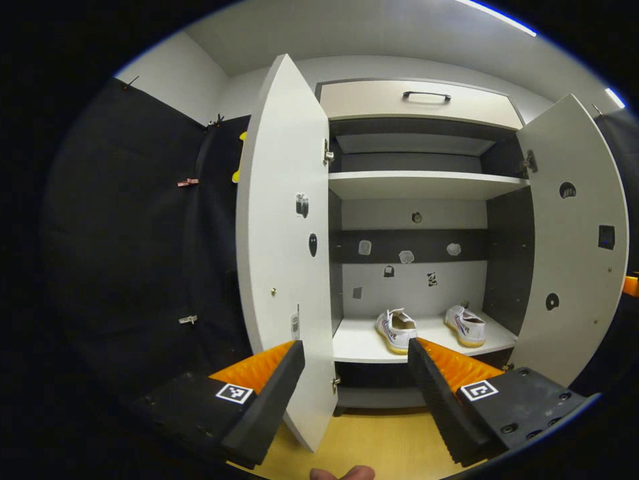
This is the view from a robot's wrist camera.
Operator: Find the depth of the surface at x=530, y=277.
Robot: From the viewpoint of this photo, the surface at x=530, y=277 is 30.4 centimetres away.
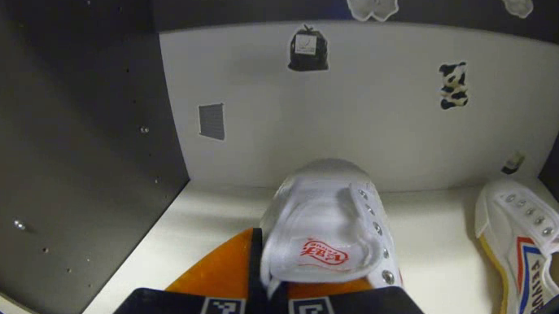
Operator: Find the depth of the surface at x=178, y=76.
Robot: From the viewpoint of this photo, the surface at x=178, y=76 is 23.5 centimetres away.
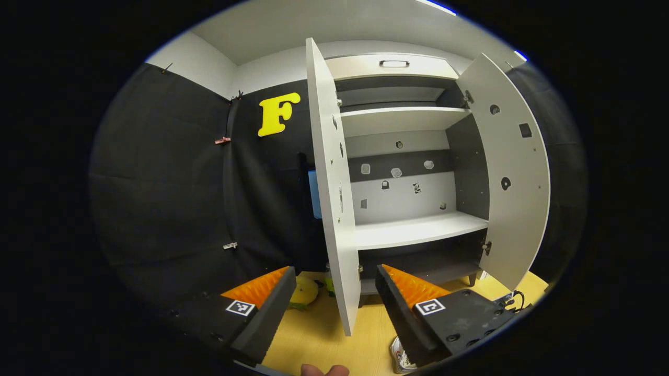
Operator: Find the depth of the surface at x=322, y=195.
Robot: From the viewpoint of this photo, the surface at x=322, y=195 is 21.7 centimetres away.
